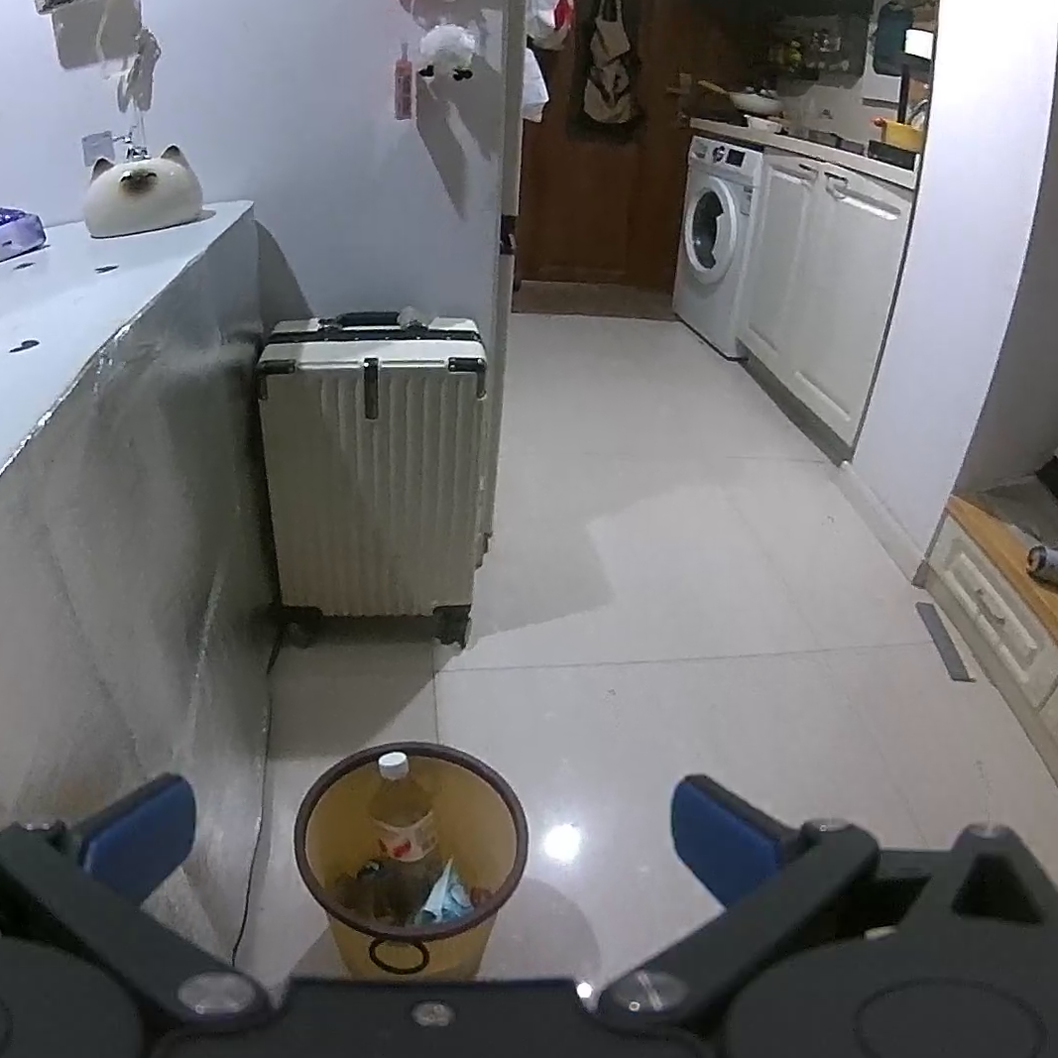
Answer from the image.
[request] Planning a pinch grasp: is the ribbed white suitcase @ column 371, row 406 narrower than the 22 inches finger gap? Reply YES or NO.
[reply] YES
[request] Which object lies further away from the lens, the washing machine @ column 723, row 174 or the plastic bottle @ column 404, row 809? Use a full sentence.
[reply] Between the plastic bottle @ column 404, row 809 and the washing machine @ column 723, row 174, the one that lies farther from the camera is the washing machine.
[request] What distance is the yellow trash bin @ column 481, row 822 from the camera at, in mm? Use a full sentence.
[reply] From where the picture was taken, the yellow trash bin @ column 481, row 822 is about 846 millimetres away.
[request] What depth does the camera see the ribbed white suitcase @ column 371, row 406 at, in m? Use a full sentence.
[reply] The distance between the lens and the ribbed white suitcase @ column 371, row 406 is 1.070 metres.
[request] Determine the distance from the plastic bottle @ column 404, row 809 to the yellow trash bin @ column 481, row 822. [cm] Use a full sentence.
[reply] The Euclidean distance from the plastic bottle @ column 404, row 809 to the yellow trash bin @ column 481, row 822 measures 9.3 centimetres.
